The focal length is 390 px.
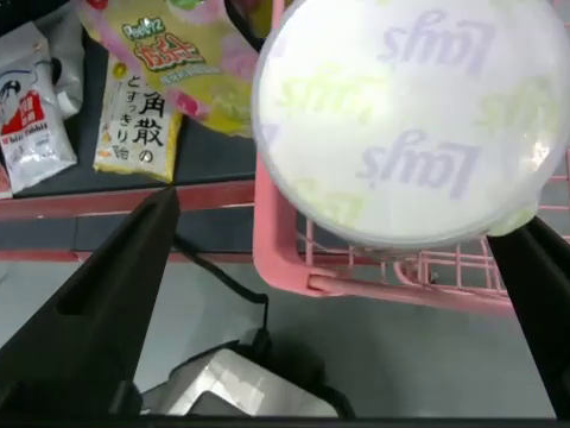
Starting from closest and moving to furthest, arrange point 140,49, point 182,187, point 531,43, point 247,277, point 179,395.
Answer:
point 531,43 → point 140,49 → point 182,187 → point 179,395 → point 247,277

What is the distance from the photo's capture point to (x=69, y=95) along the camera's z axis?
568 mm

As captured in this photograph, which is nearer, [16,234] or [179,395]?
[179,395]

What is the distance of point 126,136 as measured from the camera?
1.674 ft

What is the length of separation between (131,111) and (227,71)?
21.4cm

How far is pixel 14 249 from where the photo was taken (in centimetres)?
120.7

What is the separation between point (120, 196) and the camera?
0.545 m

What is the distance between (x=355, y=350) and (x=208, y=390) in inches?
13.99

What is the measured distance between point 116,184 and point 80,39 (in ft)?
0.831

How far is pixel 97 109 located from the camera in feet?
1.896

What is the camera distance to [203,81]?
38.2cm

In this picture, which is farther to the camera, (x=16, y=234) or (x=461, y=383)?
(x=16, y=234)

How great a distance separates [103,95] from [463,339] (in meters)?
0.831

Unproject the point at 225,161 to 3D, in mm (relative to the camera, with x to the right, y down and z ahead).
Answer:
(-72, -63, 474)

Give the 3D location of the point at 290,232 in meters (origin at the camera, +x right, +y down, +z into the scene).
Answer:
(0.003, 0.010, 0.205)

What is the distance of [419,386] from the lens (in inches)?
33.67

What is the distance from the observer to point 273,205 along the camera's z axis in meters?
0.197

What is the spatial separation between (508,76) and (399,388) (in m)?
0.928

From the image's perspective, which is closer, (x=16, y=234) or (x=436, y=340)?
(x=436, y=340)

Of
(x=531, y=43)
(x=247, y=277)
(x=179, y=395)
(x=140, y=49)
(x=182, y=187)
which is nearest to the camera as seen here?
(x=531, y=43)

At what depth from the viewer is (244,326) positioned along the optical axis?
965mm

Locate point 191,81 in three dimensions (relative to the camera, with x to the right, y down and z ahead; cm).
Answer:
(-9.2, -13.1, 38.9)

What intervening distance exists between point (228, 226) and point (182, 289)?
242 mm
